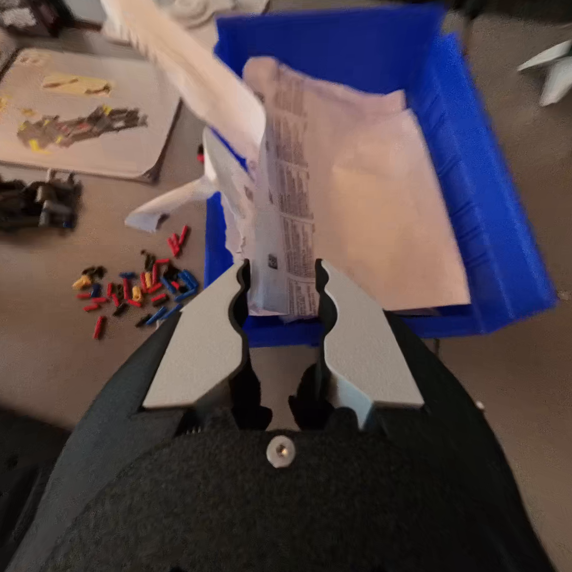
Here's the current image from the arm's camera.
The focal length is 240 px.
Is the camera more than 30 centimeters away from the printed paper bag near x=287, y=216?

No.

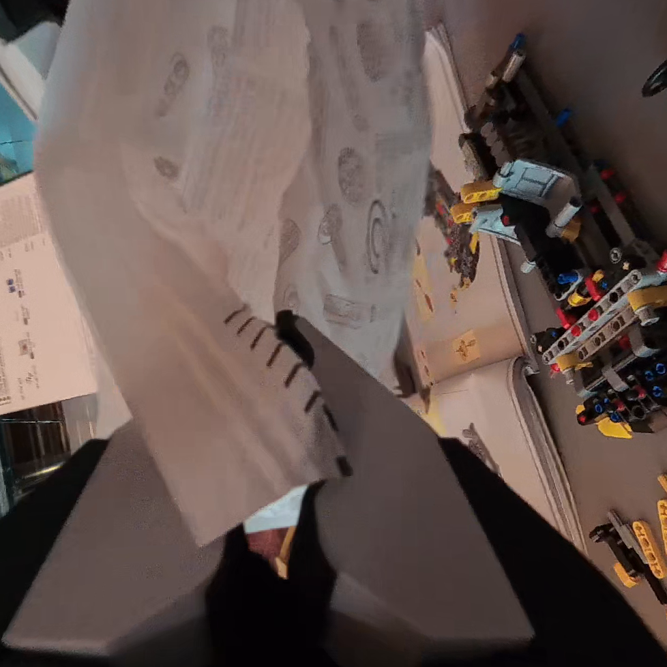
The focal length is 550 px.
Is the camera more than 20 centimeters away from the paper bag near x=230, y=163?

No.

